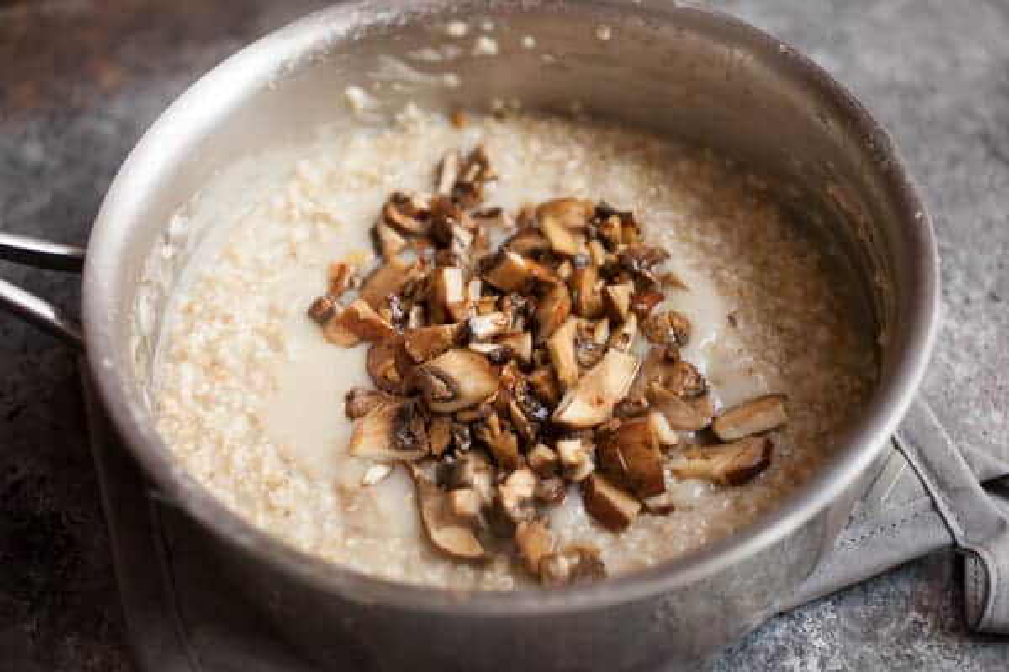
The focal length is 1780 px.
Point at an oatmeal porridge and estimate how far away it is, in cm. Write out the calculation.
Pixel: (468, 357)
Opposite edges: (160, 362), (871, 341)
Apparent size = √((871 − 160)² + (362 − 341)²) = 711 px
Actual size ≈ 17.7 cm
Distance = focal length × actual size / apparent size = 1780 × 17.7 / 711 = 44.3 cm
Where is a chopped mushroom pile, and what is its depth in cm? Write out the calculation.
Pixel: (527, 372)
Opposite edges: (375, 244), (742, 483)
Apparent size = √((742 − 375)² + (483 − 244)²) = 438 px
Actual size ≈ 10.6 cm
Distance = focal length × actual size / apparent size = 1780 × 10.6 / 438 = 43.1 cm
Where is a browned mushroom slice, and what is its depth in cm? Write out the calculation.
Pixel: (727, 461)
Opposite edges: (673, 471), (769, 454)
Apparent size = √((769 − 673)² + (471 − 454)²) = 97 px
Actual size ≈ 2.3 cm
Distance = focal length × actual size / apparent size = 1780 × 2.3 / 97 = 42.2 cm
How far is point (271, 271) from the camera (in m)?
0.47
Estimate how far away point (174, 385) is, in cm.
44.5
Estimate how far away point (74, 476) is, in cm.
45.3
